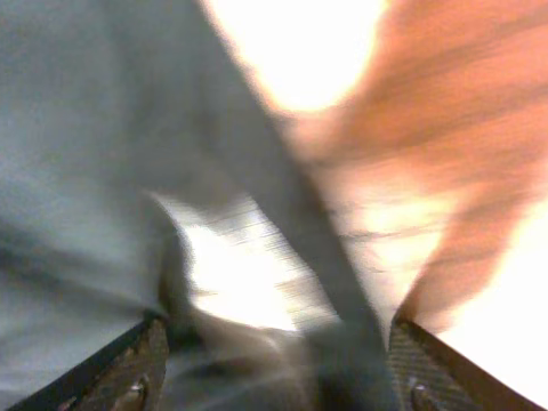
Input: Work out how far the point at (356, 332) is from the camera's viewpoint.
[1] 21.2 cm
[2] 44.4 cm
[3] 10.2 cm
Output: 3
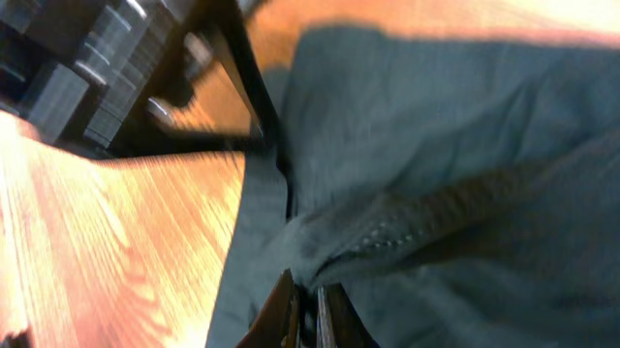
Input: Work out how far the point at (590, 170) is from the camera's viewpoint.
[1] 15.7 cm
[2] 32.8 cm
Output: 1
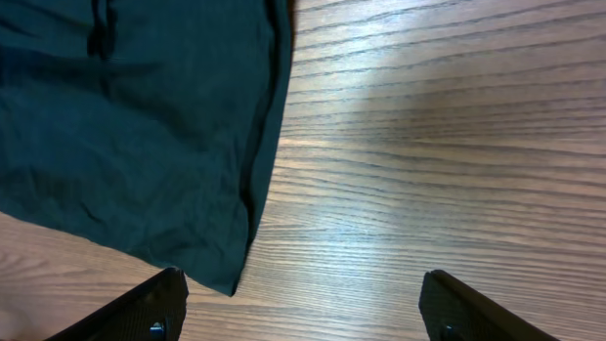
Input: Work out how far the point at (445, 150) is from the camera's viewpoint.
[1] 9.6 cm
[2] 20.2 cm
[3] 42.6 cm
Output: 2
